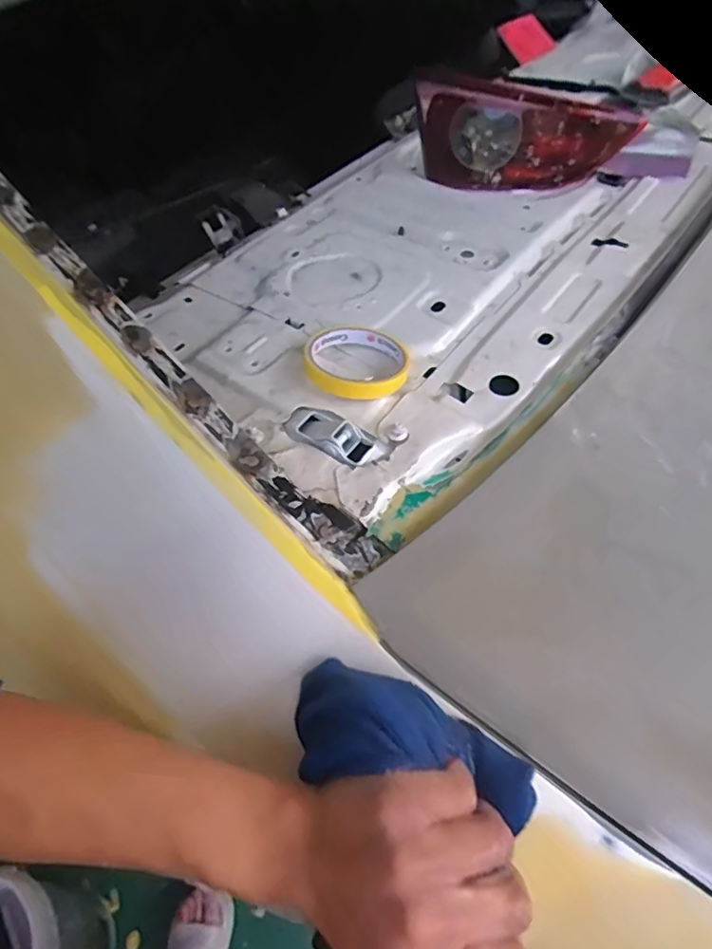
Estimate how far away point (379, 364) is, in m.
0.435
